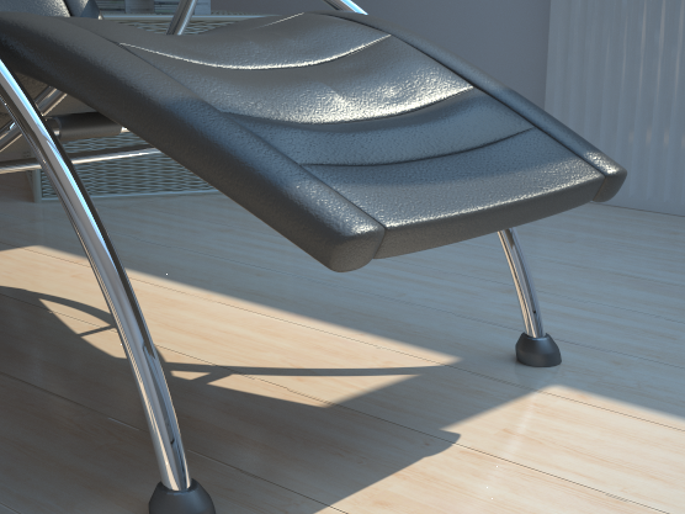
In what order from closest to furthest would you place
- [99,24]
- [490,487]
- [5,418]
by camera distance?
[490,487]
[99,24]
[5,418]

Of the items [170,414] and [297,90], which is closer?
[170,414]

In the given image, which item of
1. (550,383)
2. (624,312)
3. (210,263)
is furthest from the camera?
(210,263)

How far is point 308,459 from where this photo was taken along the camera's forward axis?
1.40 m

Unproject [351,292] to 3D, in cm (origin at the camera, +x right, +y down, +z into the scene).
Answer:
(2, 7, 219)

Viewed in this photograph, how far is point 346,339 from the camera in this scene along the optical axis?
6.20 feet

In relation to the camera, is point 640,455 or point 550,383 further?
point 550,383

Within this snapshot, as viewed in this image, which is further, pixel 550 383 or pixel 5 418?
pixel 550 383

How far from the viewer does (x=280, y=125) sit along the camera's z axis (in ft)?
4.20

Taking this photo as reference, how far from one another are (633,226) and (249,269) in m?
1.08

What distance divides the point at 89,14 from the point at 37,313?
66 cm

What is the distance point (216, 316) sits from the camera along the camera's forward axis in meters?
2.02

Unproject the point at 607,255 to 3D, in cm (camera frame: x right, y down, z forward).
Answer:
(62, 0, 252)

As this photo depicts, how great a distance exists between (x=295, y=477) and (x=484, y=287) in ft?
3.20

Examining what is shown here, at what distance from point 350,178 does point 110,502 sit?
47 cm

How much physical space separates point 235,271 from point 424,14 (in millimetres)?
1580

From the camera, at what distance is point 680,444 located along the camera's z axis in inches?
57.3

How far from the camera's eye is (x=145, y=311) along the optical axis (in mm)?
2049

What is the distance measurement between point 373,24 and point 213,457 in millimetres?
767

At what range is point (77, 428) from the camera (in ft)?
4.91

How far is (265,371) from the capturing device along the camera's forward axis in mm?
1726

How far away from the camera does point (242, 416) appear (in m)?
1.54

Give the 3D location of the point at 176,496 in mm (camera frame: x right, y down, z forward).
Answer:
(-184, 265, 1208)
